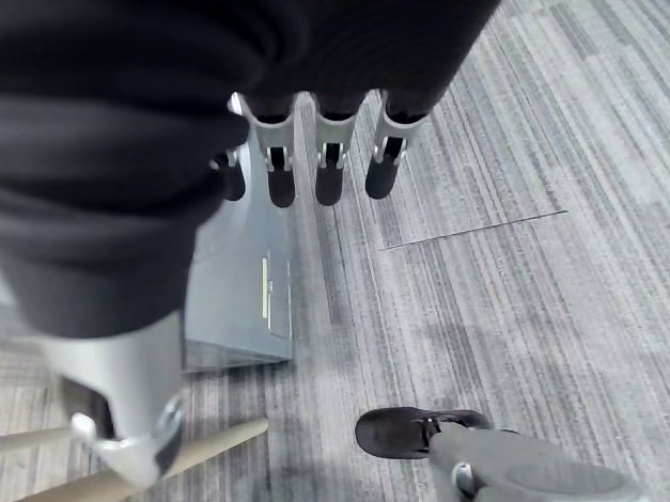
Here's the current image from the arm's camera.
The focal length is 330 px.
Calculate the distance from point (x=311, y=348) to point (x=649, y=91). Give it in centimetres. 72.0cm
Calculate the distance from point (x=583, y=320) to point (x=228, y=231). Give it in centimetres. 50.8cm
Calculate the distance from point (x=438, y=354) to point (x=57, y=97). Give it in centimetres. 53.3cm
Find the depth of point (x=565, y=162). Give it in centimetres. 57.3cm
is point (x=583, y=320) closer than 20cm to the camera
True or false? False
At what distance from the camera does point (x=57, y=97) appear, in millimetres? 42mm
